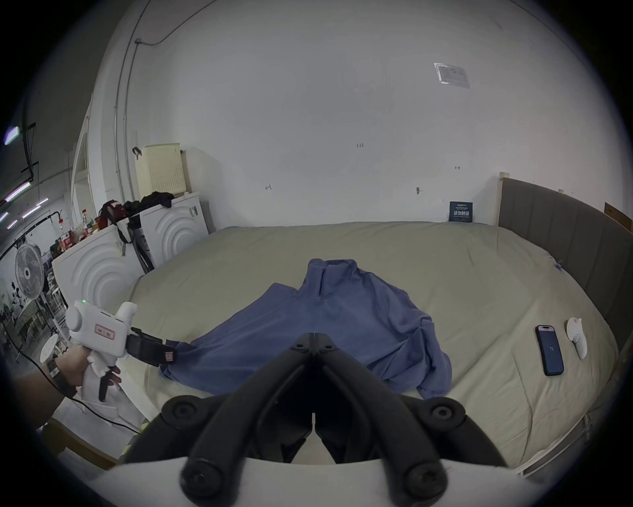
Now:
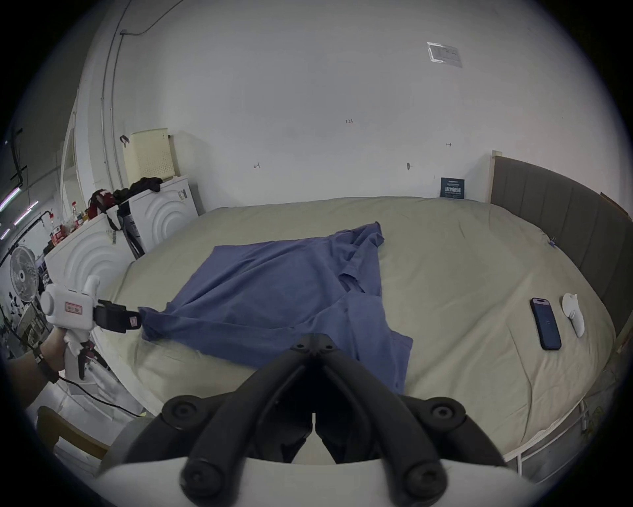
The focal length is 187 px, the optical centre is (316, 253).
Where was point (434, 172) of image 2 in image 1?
[442, 195]
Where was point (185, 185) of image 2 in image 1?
[196, 202]
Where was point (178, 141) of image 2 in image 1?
[190, 157]
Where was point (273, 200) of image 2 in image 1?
[283, 221]
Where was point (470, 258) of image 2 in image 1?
[479, 287]
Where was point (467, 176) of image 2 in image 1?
[475, 199]
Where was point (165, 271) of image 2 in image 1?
[175, 290]
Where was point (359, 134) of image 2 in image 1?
[370, 158]
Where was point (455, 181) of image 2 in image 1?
[464, 204]
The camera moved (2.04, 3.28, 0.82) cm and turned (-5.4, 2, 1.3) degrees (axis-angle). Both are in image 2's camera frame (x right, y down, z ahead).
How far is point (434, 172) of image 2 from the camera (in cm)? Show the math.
Same point in image 1: (442, 195)
Lens distortion: too large to triangulate
Depth ~ 92.9 cm
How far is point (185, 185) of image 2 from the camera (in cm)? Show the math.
Same point in image 1: (196, 202)
Lens distortion: too large to triangulate
Depth ~ 115.2 cm
